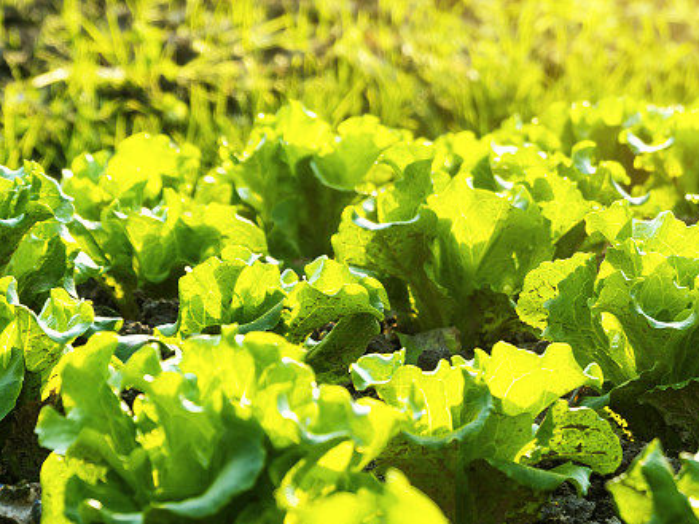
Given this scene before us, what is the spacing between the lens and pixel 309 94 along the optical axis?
4.39m

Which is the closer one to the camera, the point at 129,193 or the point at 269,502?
the point at 269,502

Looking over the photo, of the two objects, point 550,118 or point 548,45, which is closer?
point 550,118

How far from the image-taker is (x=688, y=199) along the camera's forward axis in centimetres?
301

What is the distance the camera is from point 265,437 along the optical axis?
1641 millimetres

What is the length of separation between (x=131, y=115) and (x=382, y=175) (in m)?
1.76

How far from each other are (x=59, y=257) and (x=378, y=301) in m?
0.69

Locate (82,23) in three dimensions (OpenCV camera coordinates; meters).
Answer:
(-1.10, -0.98, 4.99)

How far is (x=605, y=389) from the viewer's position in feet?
7.95

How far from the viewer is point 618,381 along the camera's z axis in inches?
90.7

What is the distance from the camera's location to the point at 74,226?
2.70 meters

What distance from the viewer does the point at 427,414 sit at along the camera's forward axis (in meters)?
1.90

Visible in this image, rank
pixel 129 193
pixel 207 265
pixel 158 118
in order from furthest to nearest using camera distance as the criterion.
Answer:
pixel 158 118, pixel 129 193, pixel 207 265

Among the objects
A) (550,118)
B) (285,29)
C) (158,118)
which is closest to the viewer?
(550,118)

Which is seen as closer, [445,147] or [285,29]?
[445,147]

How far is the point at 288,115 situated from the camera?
3019 millimetres

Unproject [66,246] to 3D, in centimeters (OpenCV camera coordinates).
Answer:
(-59, -3, 251)

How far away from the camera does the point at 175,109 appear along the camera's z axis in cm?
443

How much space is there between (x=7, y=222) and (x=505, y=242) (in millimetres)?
1029

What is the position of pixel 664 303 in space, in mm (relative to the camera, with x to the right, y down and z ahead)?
(586, 77, 2174)

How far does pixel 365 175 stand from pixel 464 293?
0.53 meters

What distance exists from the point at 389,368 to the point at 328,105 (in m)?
2.46

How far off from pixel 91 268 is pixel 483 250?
837mm
